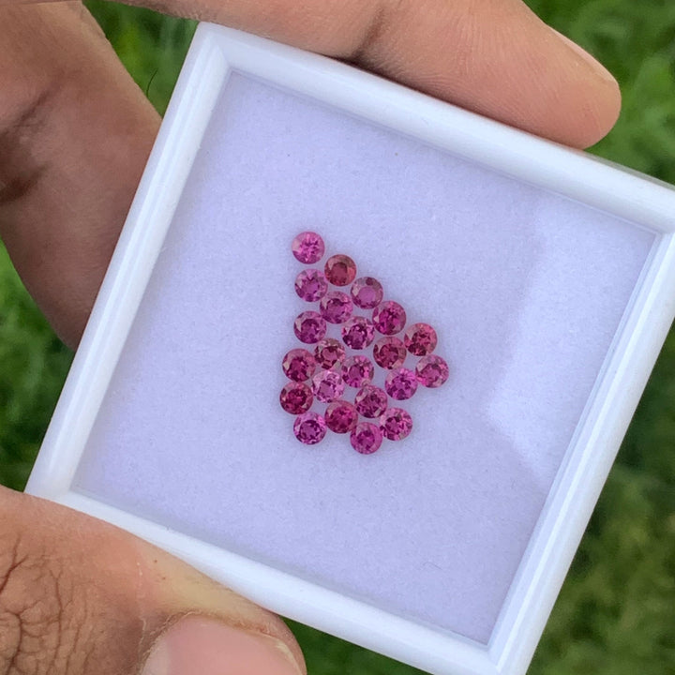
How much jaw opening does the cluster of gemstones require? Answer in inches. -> It's about 0.6 in across.
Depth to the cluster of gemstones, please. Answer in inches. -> Maybe 5.6 in.
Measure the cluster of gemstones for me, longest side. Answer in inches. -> close to 0.9 in
